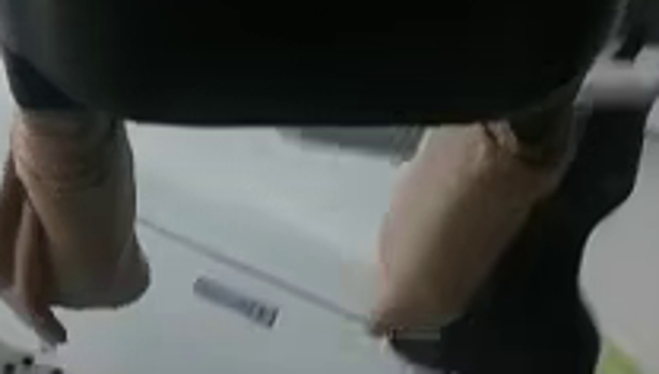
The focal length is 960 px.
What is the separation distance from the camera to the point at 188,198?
1.39 m

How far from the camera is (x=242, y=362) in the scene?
48.85 inches

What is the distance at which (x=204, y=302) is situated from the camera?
4.097ft

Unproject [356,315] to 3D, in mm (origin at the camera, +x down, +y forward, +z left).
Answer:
(160, 1204, -33)

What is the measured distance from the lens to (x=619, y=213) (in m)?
1.31

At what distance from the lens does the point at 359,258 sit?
1.38 m

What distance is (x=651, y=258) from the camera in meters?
1.30

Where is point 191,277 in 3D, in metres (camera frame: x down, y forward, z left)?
(0.119, 1.251, 0.180)

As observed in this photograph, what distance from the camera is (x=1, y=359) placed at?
787mm

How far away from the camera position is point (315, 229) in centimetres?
140.1

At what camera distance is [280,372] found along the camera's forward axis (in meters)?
1.23
